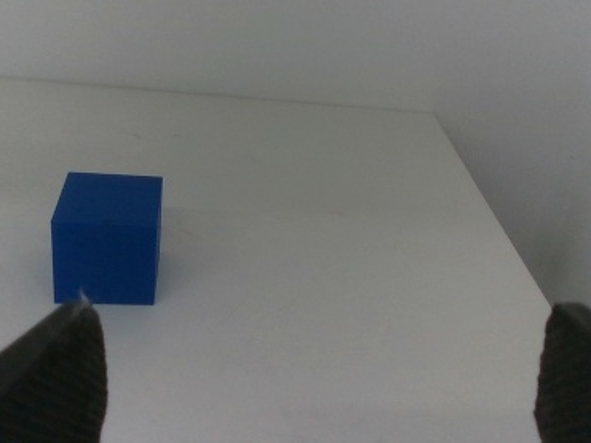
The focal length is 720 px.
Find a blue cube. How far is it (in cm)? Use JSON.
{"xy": [109, 237], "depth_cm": 36.3}
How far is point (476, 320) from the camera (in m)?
0.407
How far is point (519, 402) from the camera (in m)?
0.352
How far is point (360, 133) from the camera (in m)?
0.627
